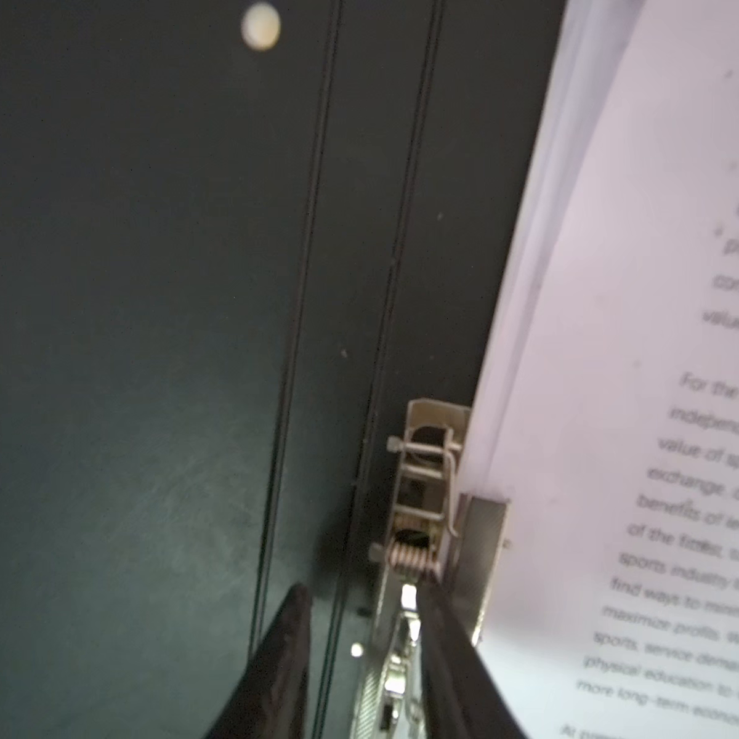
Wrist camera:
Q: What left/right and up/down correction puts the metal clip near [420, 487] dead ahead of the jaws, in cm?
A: 1.5 centimeters right; 2.1 centimeters up
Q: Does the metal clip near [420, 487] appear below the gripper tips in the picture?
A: no
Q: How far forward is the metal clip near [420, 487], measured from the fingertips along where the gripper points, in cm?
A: 1.3 centimeters
